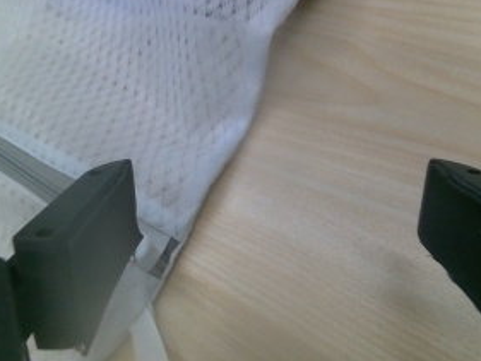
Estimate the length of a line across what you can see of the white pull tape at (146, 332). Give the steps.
Actual size ≈ 1.1 cm
Edge pixels: (131, 344), (157, 335)
Size in the image = √((157 - 131)² + (344 - 335)²) = 28 px
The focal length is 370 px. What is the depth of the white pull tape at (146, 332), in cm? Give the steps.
Depth = focal length · actual size / size in the image = 370 · 1.1 / 28 = 14.5 cm
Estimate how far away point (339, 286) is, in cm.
13.9
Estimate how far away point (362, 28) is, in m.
0.188
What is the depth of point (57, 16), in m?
0.232
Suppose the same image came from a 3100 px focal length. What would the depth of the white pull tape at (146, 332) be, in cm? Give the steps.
Depth = focal length · actual size / size in the image = 3100 · 1.1 / 28 = 121.8 cm
